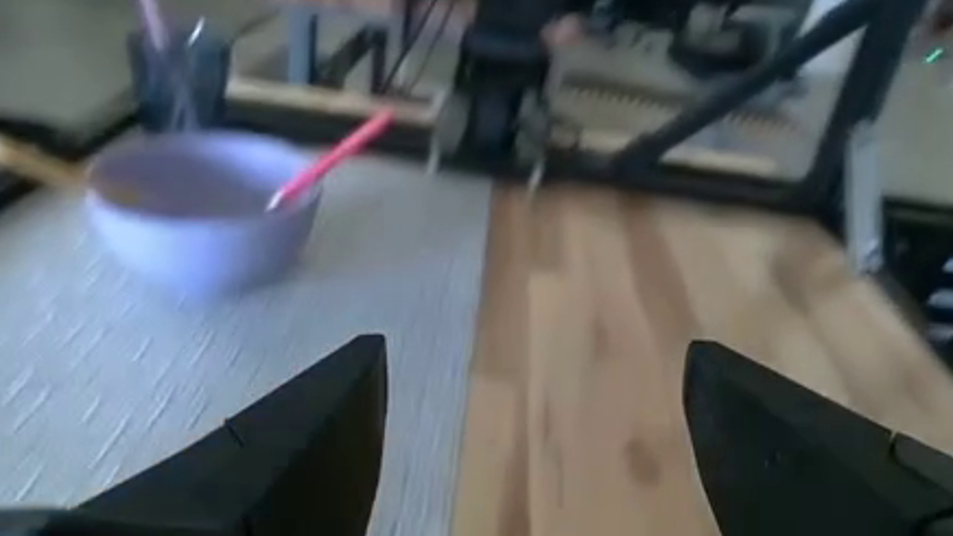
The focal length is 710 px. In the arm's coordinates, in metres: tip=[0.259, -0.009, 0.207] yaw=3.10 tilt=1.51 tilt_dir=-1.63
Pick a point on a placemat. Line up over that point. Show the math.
Placemat: at (22, 375)
Where the gripper would land: below the image
Error right in the image ≈ -0.241 m
Error up in the image ≈ 0.237 m
Image right, in the arm's axes = (cos(yaw), sin(yaw)) = (cos(3.10), sin(3.10)) = (-0.999, 0.042)
Image up, in the arm's axes = (-sin(yaw), cos(yaw)) = (-0.042, -0.999)
Move = error right × image right + error up × image up = -0.241 × (-0.999, 0.042) + 0.237 × (-0.042, -0.999) = (0.231, -0.247) m
Goal = tip + move = (0.259, -0.009) + (0.231, -0.247) = (0.490, -0.256) m
Distance to move = √(0.231² + (-0.247)²) = 0.338 m
Lined up to begin with (within 0.02 m)? 0.338 ≥ 0.02, so no
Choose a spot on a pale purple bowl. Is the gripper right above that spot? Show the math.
Pale purple bowl: at (202, 237)
Where the gripper would land: below the image
Error right in the image ≈ -0.161 m
Error up in the image ≈ 0.293 m
Image right, in the arm's axes = (cos(yaw), sin(yaw)) = (cos(3.10), sin(3.10)) = (-0.999, 0.042)
Image up, in the arm's axes = (-sin(yaw), cos(yaw)) = (-0.042, -0.999)
Move = error right × image right + error up × image up = -0.161 × (-0.999, 0.042) + 0.293 × (-0.042, -0.999) = (0.149, -0.299) m
Goal = tip + move = (0.259, -0.009) + (0.149, -0.299) = (0.408, -0.308) m
Distance to move = √(0.149² + (-0.299)²) = 0.334 m
Lined up (within 0.02 m)? 0.334 ≥ 0.02, so no
